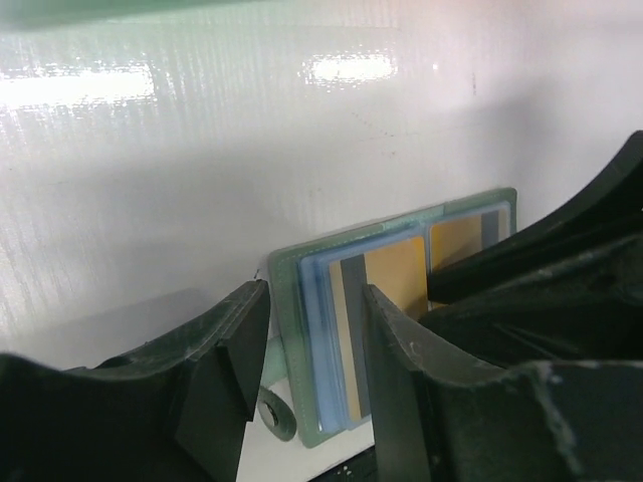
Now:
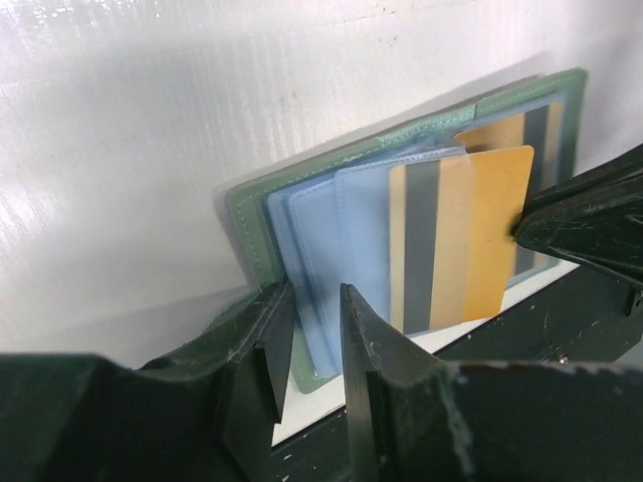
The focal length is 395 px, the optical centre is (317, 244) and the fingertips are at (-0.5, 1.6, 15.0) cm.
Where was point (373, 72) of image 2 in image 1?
[376, 176]
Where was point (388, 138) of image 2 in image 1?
[387, 224]
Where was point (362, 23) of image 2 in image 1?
[371, 142]
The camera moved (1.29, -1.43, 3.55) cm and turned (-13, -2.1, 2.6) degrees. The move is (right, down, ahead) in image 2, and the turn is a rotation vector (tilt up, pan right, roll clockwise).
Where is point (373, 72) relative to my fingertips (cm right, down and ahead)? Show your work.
Match in image 1: (376, 176)
Lens distortion: small
Corrected for the turn = (376, 176) rotated by (13, 2.1, -2.6) degrees = (390, 74)
Parallax in x = 390 - 373 = 17 px
Pixels from centre = 390 - 317 = 73 px
Depth = (focal length * move right - pixels from centre * move ahead) / parallax = (395 * 1.29 - 73 * 3.55) / 17 = (509.55 - 259.15) / 17 = 250.4 / 17 = 14.7 cm
Right of the camera = (x - centre x) * depth / focal length = (373 - 317) * 14.7 / 395 = 2.1 cm
Down from the camera = (y - centre y) * depth / focal length = (72 - 244) * 14.7 / 395 = -6.4 cm
From the fingertips = (right, down, depth) - fingertips = (2.1, -6.4, 14.7) - (-0.5, 1.6, 15.0) = (2.6, -8.0, -0.3) cm
Would the fingertips close on that exact spot? no
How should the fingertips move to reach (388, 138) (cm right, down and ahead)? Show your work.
Match in image 1: (387, 224)
Lens distortion: small
Corrected for the turn = (387, 224) rotated by (13, 2.1, -2.6) degrees = (402, 127)
Parallax in x = 402 - 388 = 14 px
Pixels from centre = 402 - 317 = 85 px
Depth = (focal length * move right - pixels from centre * move ahead) / parallax = (395 * 1.29 - 85 * 3.55) / 14 = (509.55 - 301.75) / 14 = 207.8 / 14 = 14.8 cm
Right of the camera = (x - centre x) * depth / focal length = (388 - 317) * 14.8 / 395 = 2.7 cm
Down from the camera = (y - centre y) * depth / focal length = (138 - 244) * 14.8 / 395 = -4.0 cm
From the fingertips = (right, down, depth) - fingertips = (2.7, -4.0, 14.8) - (-0.5, 1.6, 15.0) = (3.2, -5.6, -0.2) cm
Would the fingertips close on that exact spot? no
